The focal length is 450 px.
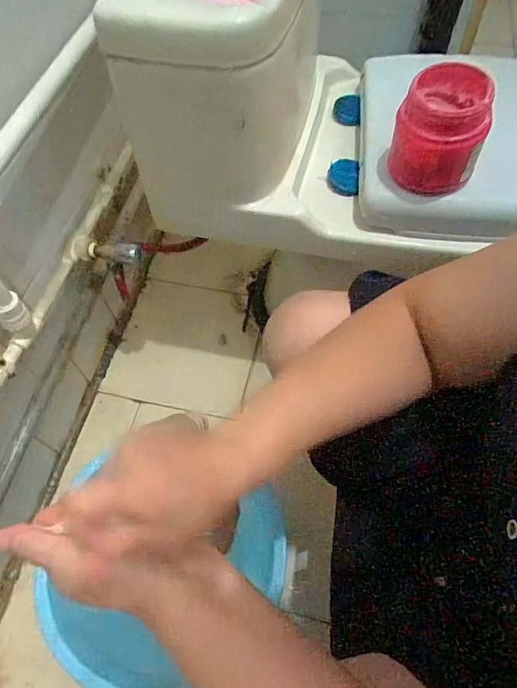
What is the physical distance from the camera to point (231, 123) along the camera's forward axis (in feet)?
1.661

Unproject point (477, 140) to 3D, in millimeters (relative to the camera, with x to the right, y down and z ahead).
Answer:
(237, -220, 492)

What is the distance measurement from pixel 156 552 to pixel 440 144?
47.8 centimetres

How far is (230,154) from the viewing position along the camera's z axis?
54.3 cm

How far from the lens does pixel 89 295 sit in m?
0.804

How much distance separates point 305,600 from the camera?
74.0 centimetres

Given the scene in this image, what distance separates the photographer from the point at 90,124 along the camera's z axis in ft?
2.471

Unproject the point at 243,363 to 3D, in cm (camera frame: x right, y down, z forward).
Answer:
(-3.2, 4.2, 96.6)

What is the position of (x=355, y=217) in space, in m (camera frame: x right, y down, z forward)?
(0.127, -0.165, 0.593)

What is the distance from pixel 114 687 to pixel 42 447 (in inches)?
16.79

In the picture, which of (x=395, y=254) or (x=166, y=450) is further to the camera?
(x=395, y=254)

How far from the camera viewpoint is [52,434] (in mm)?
852

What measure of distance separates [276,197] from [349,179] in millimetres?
111

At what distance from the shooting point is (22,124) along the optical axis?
2.353 ft

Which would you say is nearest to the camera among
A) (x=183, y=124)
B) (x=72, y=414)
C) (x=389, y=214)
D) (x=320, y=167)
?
(x=183, y=124)

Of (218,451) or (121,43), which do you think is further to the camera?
(121,43)

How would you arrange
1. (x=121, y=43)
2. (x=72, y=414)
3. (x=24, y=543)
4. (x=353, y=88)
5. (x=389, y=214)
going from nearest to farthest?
(x=24, y=543)
(x=121, y=43)
(x=389, y=214)
(x=353, y=88)
(x=72, y=414)

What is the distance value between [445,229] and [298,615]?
62.1 centimetres

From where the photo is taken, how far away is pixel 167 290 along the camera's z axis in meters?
1.056

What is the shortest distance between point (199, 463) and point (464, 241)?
462 mm

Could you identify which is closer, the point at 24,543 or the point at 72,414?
the point at 24,543

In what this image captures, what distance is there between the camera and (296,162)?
2.059 feet

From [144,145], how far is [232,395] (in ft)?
1.781
